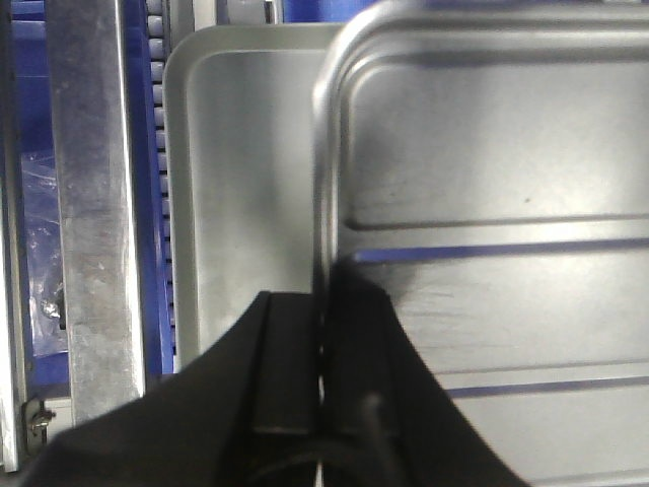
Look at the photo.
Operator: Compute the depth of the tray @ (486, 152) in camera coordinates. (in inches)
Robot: 5.3 in
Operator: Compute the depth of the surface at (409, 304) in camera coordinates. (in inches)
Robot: 5.6 in
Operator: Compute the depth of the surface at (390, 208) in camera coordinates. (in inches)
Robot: 5.2 in
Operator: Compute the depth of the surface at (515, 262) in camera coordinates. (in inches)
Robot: 5.7 in
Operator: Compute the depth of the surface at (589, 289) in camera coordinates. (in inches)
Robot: 5.8 in
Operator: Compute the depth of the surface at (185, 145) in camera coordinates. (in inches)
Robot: 11.0 in
